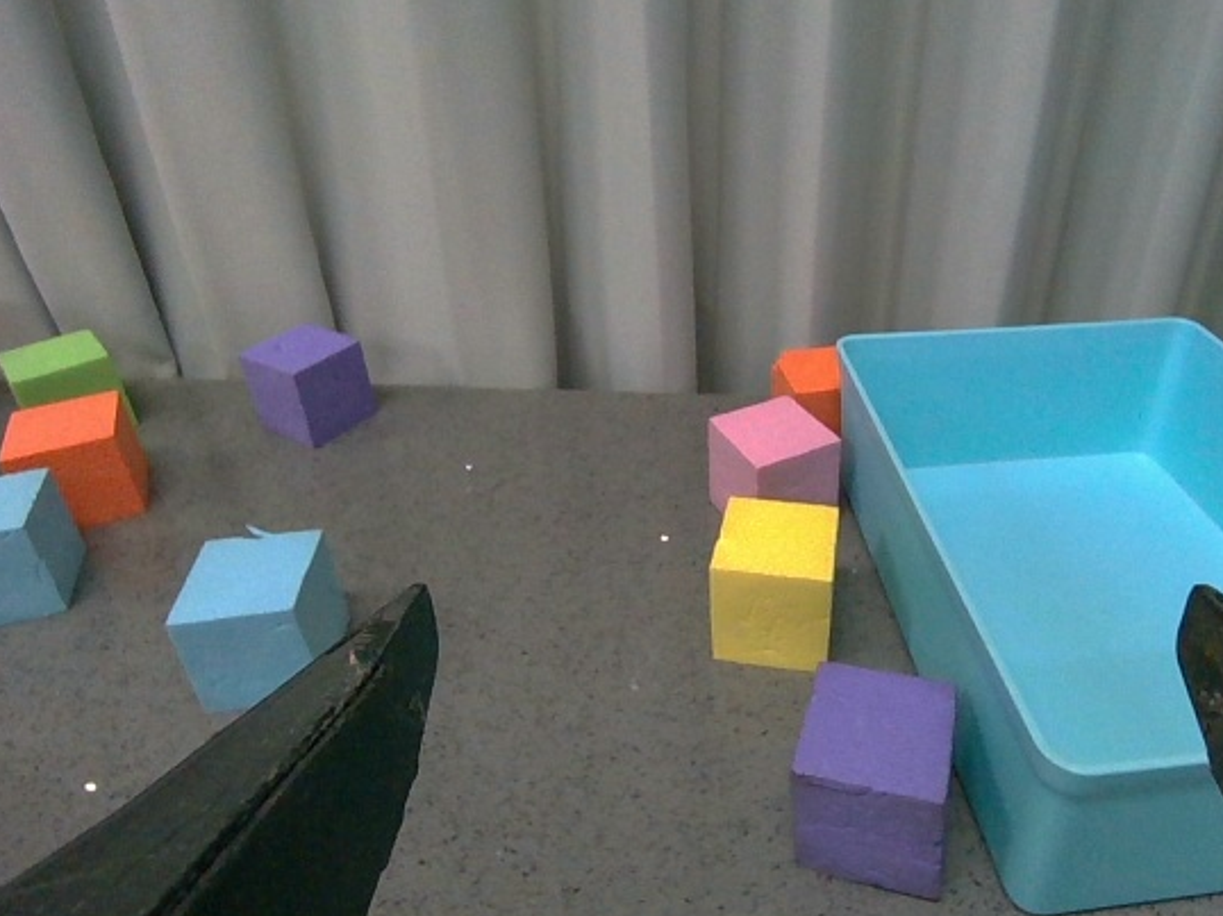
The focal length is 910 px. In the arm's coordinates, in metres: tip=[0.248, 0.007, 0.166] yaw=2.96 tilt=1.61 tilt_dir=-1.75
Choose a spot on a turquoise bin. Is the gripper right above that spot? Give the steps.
Turquoise bin: at (987, 803)
Going straight down, the gripper lands: below the image
Offset right in the image ≈ 0.092 m
Offset up in the image ≈ 0.162 m
Image right, in the arm's axes = (cos(yaw), sin(yaw)) = (cos(2.96), sin(2.96)) = (-0.984, 0.181)
Image up, in the arm's axes = (-sin(yaw), cos(yaw)) = (-0.181, -0.984)
Move = offset right * image right + offset up * image up = 0.092 * (-0.984, 0.181) + 0.162 * (-0.181, -0.984) = (-0.120, -0.143) m
New position = tip + move = (0.248, 0.007) + (-0.120, -0.143) = (0.128, -0.136) m
Length of the move = sqrt((-0.120)^2 + (-0.143)^2) = 0.187 m
Lined up (within 0.02 m)? 0.187 >= 0.02, so no
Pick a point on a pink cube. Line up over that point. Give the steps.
Pink cube: at (771, 453)
Going straight down, the gripper lands: below the image
Offset right in the image ≈ 0.017 m
Offset up in the image ≈ 0.360 m
Image right, in the arm's axes = (cos(yaw), sin(yaw)) = (cos(2.96), sin(2.96)) = (-0.984, 0.181)
Image up, in the arm's axes = (-sin(yaw), cos(yaw)) = (-0.181, -0.984)
Move = offset right * image right + offset up * image up = 0.017 * (-0.984, 0.181) + 0.360 * (-0.181, -0.984) = (-0.082, -0.351) m
New position = tip + move = (0.248, 0.007) + (-0.082, -0.351) = (0.166, -0.344) m
Length of the move = sqrt((-0.082)^2 + (-0.351)^2) = 0.360 m
Lined up before the move (within 0.02 m)? 0.360 >= 0.02, so no
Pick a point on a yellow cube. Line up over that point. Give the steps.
Yellow cube: at (760, 544)
Going straight down, the gripper lands: below the image
Offset right in the image ≈ 0.007 m
Offset up in the image ≈ 0.276 m
Image right, in the arm's axes = (cos(yaw), sin(yaw)) = (cos(2.96), sin(2.96)) = (-0.984, 0.181)
Image up, in the arm's axes = (-sin(yaw), cos(yaw)) = (-0.181, -0.984)
Move = offset right * image right + offset up * image up = 0.007 * (-0.984, 0.181) + 0.276 * (-0.181, -0.984) = (-0.057, -0.270) m
New position = tip + move = (0.248, 0.007) + (-0.057, -0.270) = (0.191, -0.263) m
Length of the move = sqrt((-0.057)^2 + (-0.270)^2) = 0.276 m
Lined up before the move (within 0.02 m)? 0.276 >= 0.02, so no
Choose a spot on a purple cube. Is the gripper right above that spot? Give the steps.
Purple cube: at (876, 769)
Going straight down, the gripper lands: below the image
Offset right in the image ≈ 0.045 m
Offset up in the image ≈ 0.154 m
Image right, in the arm's axes = (cos(yaw), sin(yaw)) = (cos(2.96), sin(2.96)) = (-0.984, 0.181)
Image up, in the arm's axes = (-sin(yaw), cos(yaw)) = (-0.181, -0.984)
Move = offset right * image right + offset up * image up = 0.045 * (-0.984, 0.181) + 0.154 * (-0.181, -0.984) = (-0.072, -0.143) m
New position = tip + move = (0.248, 0.007) + (-0.072, -0.143) = (0.176, -0.136) m
Length of the move = sqrt((-0.072)^2 + (-0.143)^2) = 0.160 m
Lined up (within 0.02 m)? 0.160 >= 0.02, so no
